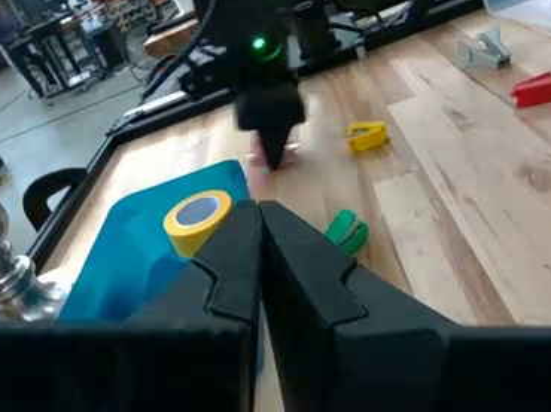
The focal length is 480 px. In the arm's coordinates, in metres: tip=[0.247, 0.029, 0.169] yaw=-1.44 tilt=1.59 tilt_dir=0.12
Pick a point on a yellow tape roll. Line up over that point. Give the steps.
Yellow tape roll: pixel (192, 219)
Going straight down, the gripper lands: below the image
Gap right in the image ≈ -0.083 m
Gap up in the image ≈ 0.267 m
Image right, in the arm's axes = (cos(yaw), sin(yaw)) = (cos(-1.44), sin(-1.44)) = (0.130, -0.991)
Image up, in the arm's axes = (-sin(yaw), cos(yaw)) = (0.991, 0.130)
Move = gap right * image right + gap up * image up = -0.083 * (0.130, -0.991) + 0.267 * (0.991, 0.130) = (0.254, 0.117) m
Target = tip + move = (0.247, 0.029) + (0.254, 0.117) = (0.501, 0.146) m
Distance to move = sqrt(0.254^2 + 0.117^2) = 0.280 m
Lined up already (within 0.02 m)? 0.280 >= 0.02, so no
